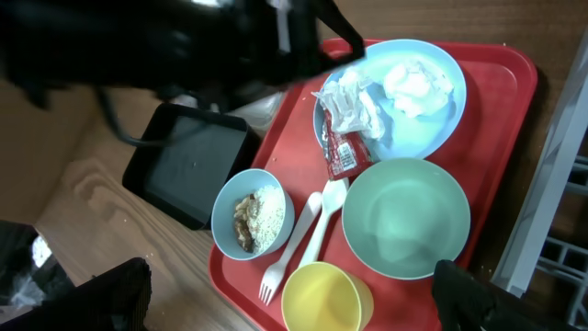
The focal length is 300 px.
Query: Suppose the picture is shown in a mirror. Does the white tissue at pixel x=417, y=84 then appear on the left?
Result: yes
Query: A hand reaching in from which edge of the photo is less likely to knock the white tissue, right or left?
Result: left
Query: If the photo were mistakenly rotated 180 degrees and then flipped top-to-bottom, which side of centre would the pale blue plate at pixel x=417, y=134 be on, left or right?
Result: left
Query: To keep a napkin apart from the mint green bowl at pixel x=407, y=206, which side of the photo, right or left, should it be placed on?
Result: left
